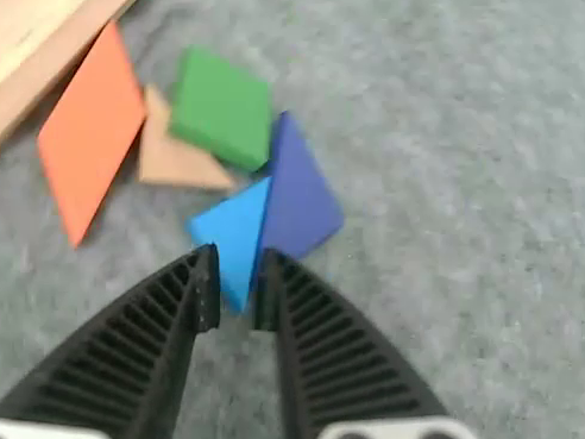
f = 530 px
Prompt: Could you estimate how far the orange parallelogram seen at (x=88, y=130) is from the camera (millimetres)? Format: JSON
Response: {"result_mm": 165}

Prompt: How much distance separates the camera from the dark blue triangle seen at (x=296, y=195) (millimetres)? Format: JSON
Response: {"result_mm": 192}

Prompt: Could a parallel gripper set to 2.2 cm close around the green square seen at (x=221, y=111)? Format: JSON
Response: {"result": false}

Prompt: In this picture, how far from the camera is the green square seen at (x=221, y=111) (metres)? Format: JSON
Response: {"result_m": 0.183}

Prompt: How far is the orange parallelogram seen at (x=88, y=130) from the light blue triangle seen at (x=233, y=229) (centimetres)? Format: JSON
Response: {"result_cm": 5.6}

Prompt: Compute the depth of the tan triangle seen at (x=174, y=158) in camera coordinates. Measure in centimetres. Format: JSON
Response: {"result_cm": 17.7}

